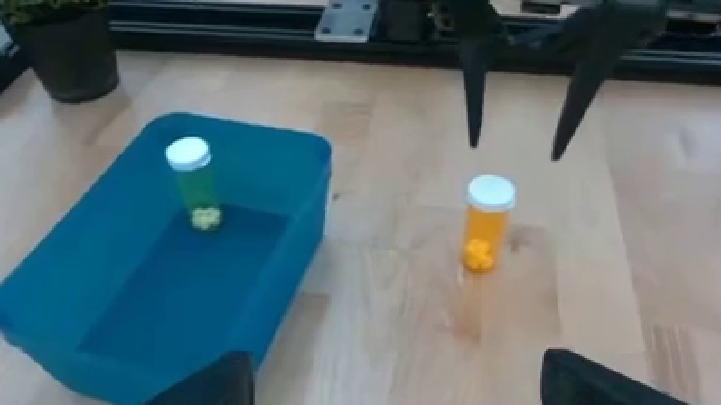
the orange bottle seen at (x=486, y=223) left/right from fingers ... Right by 70 millimetres
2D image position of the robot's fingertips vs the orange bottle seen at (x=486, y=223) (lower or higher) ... Lower
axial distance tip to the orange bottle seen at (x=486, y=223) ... 237 millimetres
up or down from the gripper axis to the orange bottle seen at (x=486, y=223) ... Down
